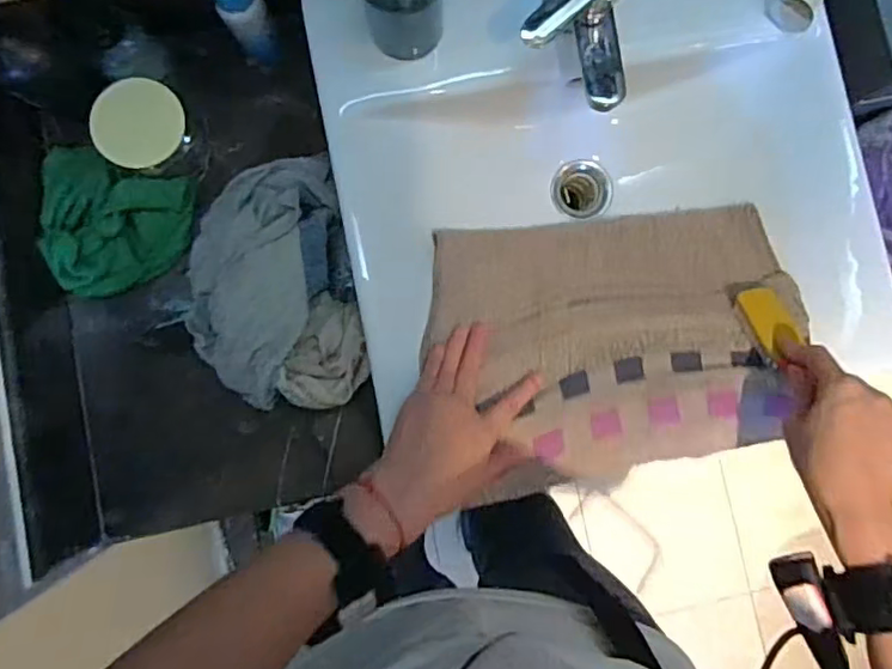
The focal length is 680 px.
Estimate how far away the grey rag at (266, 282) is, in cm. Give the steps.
Opposite edges: (272, 161), (272, 407)
True size ≈ 24.1 cm
Size in the image = 407 − 161 = 246 px
Distance = focal length × true size / size in the image = 680 × 24.1 / 246 = 66.6 cm
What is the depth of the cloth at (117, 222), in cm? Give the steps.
Opposite edges: (39, 220), (195, 220)
True size ≈ 16.0 cm
Size in the image = 195 − 39 = 156 px
Distance = focal length × true size / size in the image = 680 × 16.0 / 156 = 69.7 cm
